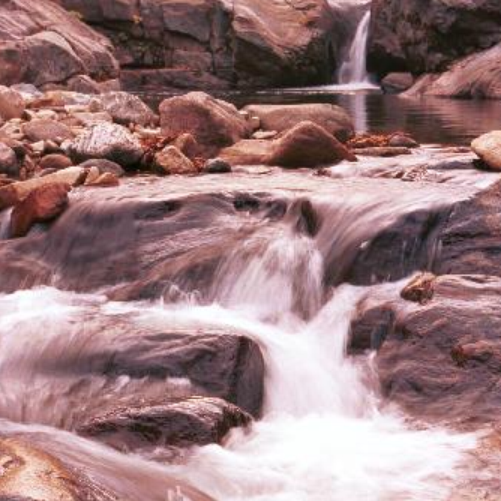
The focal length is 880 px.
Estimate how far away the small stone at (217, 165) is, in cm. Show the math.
Edges: (203, 166), (231, 166)
Real size: about 27.6 cm
Size in the image = 231 - 203 = 28 px
Distance = focal length * real size / size in the image = 880 * 27.6 / 28 = 867.4 cm
